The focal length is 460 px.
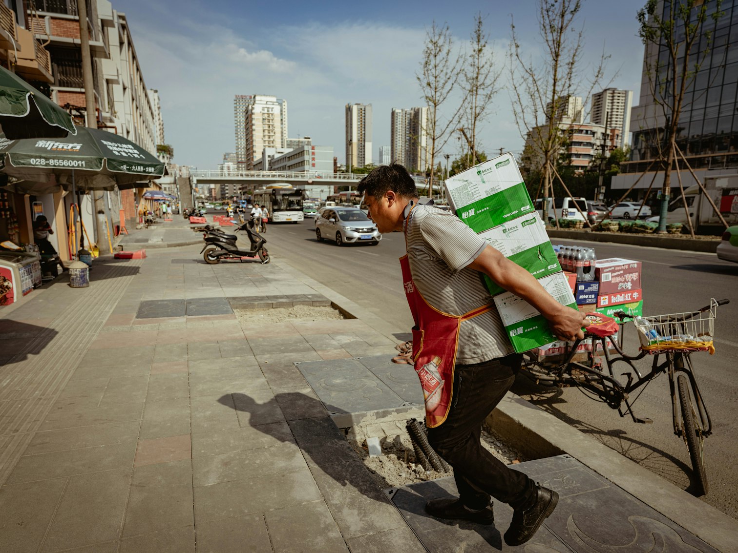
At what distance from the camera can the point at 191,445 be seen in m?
3.14

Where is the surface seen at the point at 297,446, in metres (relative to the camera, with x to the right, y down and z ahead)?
(-0.48, 1.15, 3.14)

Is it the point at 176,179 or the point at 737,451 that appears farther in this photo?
the point at 176,179

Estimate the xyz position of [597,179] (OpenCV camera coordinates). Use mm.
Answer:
(30583, -13005, 62269)

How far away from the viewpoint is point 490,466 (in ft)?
7.03

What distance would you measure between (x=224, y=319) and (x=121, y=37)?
45911mm

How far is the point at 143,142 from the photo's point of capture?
176 ft

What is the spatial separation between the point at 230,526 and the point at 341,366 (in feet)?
8.07

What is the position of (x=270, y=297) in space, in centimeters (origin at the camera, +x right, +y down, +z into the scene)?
(-174, 38, 818)

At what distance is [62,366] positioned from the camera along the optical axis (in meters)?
4.69

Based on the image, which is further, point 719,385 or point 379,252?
point 379,252

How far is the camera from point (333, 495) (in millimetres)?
2622

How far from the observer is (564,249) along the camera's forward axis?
172 inches

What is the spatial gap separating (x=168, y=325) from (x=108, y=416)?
9.44 feet

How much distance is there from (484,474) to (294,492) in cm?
112

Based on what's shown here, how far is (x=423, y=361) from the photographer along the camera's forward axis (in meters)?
2.14

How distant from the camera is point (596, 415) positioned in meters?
4.06

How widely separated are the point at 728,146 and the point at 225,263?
5332 centimetres

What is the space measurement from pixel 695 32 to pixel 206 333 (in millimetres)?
20928

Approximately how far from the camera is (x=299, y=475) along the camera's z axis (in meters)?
2.81

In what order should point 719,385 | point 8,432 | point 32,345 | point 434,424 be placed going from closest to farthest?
point 434,424
point 8,432
point 719,385
point 32,345

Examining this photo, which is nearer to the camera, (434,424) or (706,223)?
(434,424)

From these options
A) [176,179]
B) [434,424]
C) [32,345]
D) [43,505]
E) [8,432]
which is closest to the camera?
[434,424]
